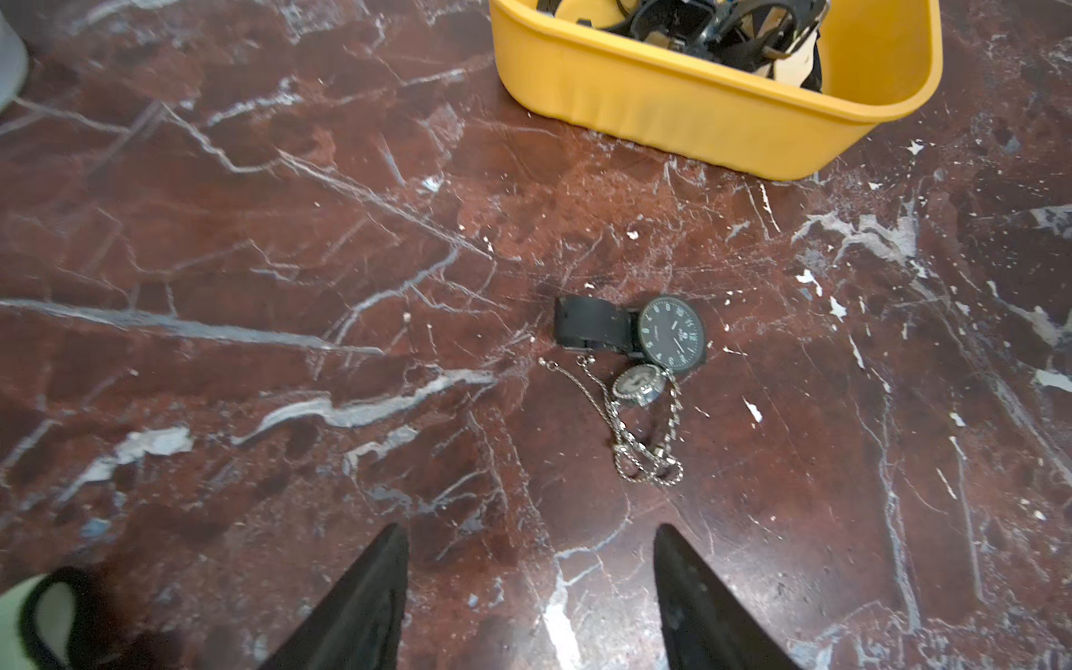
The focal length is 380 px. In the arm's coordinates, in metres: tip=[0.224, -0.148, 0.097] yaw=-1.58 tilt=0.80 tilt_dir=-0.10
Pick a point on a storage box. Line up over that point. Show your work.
Storage box: pixel (660, 99)
Where the gripper would land: (515, 508)
Error right in the picture ≈ 0.072 m
Error up in the picture ≈ 0.192 m
Picture right, in the arm's axes = (cos(yaw), sin(yaw)) = (cos(-1.58), sin(-1.58)) = (-0.009, -1.000)
Picture up, in the arm's axes = (-sin(yaw), cos(yaw)) = (1.000, -0.009)
Move = error right × picture right + error up × picture up = 0.072 × (-0.009, -1.000) + 0.192 × (1.000, -0.009) = (0.191, -0.074) m
Goal = tip + move = (0.224, -0.148) + (0.191, -0.074) = (0.415, -0.222) m
Distance to move = √(0.191² + (-0.074)²) = 0.205 m
Lined up already (within 0.02 m)? 0.205 ≥ 0.02, so no
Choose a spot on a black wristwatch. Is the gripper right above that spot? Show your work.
Black wristwatch: pixel (656, 333)
Where the gripper would land: (515, 508)
Error right in the picture ≈ 0.073 m
Error up in the picture ≈ 0.080 m
Picture right, in the arm's axes = (cos(yaw), sin(yaw)) = (cos(-1.58), sin(-1.58)) = (-0.009, -1.000)
Picture up, in the arm's axes = (-sin(yaw), cos(yaw)) = (1.000, -0.009)
Move = error right × picture right + error up × picture up = 0.073 × (-0.009, -1.000) + 0.080 × (1.000, -0.009) = (0.079, -0.074) m
Goal = tip + move = (0.224, -0.148) + (0.079, -0.074) = (0.303, -0.222) m
Distance to move = √(0.079² + (-0.074)²) = 0.108 m
Lined up (within 0.02 m)? 0.108 ≥ 0.02, so no
